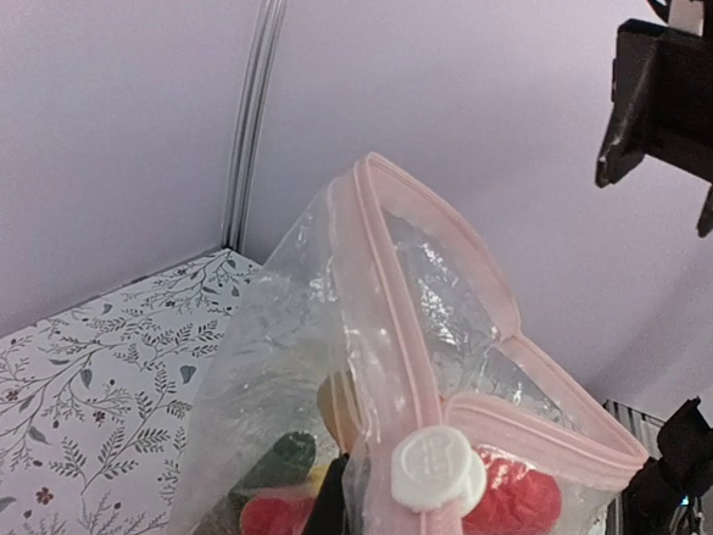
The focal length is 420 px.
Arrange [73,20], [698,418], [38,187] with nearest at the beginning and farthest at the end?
[698,418] → [73,20] → [38,187]

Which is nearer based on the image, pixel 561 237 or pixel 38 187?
pixel 38 187

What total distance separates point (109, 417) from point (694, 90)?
1.671 feet

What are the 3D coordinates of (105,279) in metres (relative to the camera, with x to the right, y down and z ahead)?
(-0.368, 0.019, 0.535)

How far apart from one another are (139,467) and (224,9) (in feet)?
2.007

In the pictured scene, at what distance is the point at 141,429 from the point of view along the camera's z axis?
1.149ft

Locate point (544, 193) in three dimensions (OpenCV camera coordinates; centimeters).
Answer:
(25.8, -10.2, 52.6)

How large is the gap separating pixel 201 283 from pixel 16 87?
0.390 meters

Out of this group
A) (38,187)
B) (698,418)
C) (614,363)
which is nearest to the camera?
(698,418)

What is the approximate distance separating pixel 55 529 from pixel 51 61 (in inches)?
18.16

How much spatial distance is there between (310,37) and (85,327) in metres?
0.544

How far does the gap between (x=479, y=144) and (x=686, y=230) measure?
326 mm

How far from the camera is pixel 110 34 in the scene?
0.385 meters

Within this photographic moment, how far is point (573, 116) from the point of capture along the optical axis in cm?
47.8

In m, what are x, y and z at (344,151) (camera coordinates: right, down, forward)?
(-0.019, -0.181, 0.634)

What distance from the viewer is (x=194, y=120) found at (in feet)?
1.906

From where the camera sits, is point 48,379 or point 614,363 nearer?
point 48,379

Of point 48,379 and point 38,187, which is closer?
point 48,379

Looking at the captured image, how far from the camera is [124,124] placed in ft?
1.535

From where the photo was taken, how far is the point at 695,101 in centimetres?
13.6

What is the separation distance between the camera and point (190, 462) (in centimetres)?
32.7

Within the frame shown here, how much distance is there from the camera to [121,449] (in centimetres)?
32.1

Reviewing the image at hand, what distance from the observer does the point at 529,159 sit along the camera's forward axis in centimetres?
52.2
